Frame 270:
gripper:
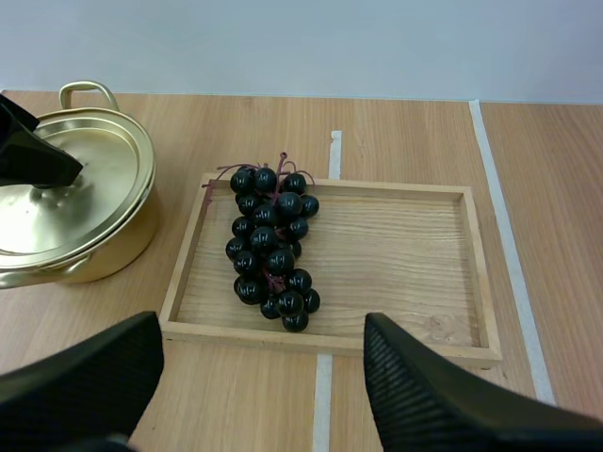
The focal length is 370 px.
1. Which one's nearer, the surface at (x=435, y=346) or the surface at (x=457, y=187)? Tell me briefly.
The surface at (x=435, y=346), by the look of it.
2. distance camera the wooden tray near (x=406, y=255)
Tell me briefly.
The camera is 32.7 cm from the wooden tray near (x=406, y=255).
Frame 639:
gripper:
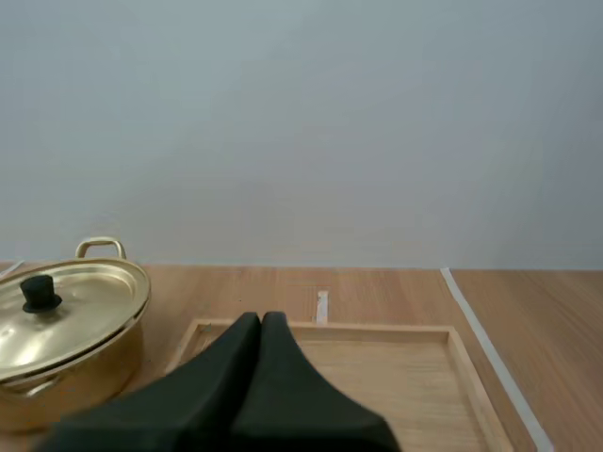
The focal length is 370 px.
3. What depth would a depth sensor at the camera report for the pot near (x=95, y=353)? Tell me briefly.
Its depth is about 26.9 cm.
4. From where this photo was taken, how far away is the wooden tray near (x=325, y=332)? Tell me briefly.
I'd say 35.7 cm.
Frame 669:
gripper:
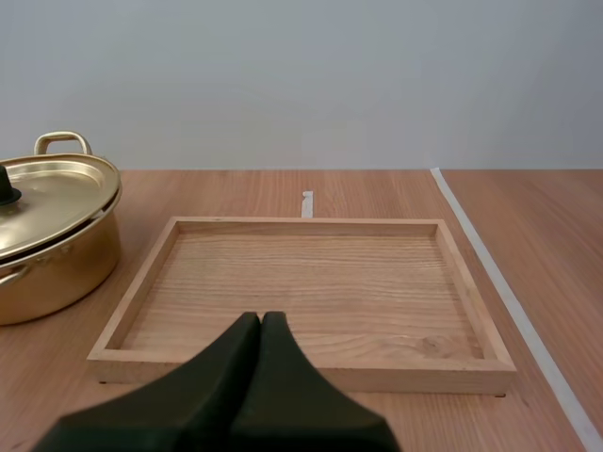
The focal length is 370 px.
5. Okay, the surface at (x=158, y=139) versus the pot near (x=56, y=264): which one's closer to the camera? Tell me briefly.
The pot near (x=56, y=264) sits closer.
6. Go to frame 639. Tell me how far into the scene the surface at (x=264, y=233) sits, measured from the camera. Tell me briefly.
The depth is 49.2 cm.
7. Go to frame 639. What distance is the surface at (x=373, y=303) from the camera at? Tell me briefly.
43.0 cm or so.
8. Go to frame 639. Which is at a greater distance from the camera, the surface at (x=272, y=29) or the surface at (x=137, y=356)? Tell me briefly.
the surface at (x=272, y=29)
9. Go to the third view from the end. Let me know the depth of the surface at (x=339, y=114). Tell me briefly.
Maybe 43.7 cm.
